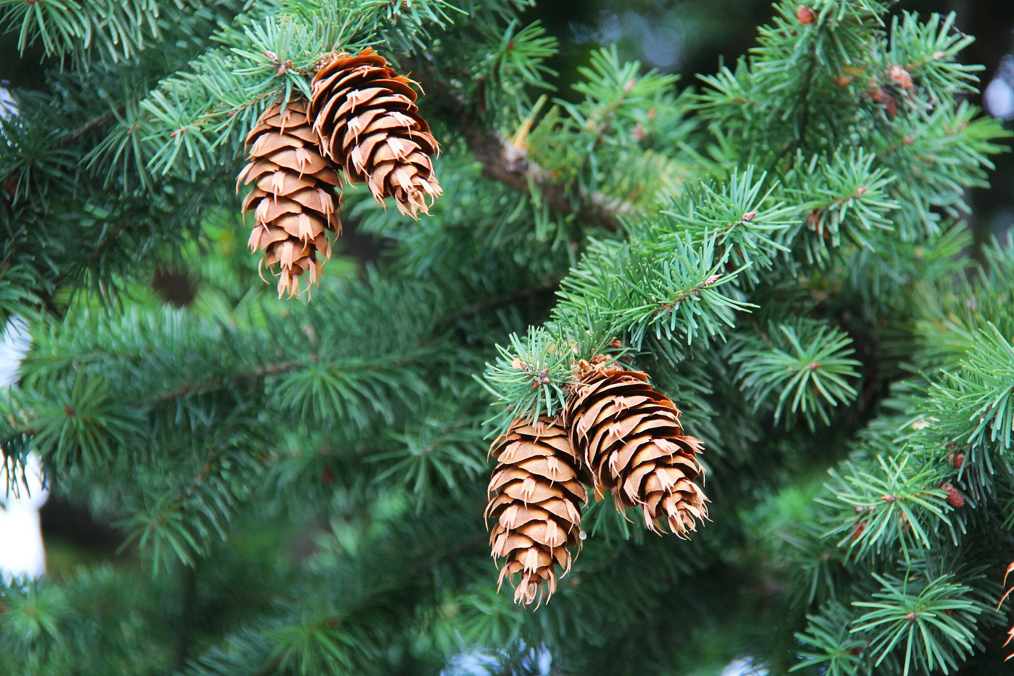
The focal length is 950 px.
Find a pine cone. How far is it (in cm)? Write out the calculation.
Location: (289, 196)
Edges: (279, 104), (299, 293)
Size in pixels = √((299 - 279)² + (293 - 104)²) = 190 px
Real size ≈ 6.2 cm
Depth = focal length · real size / size in pixels = 950 · 6.2 / 190 = 31.0 cm
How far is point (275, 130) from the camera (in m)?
0.318
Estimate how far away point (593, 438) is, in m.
0.298
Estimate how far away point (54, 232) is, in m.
0.396
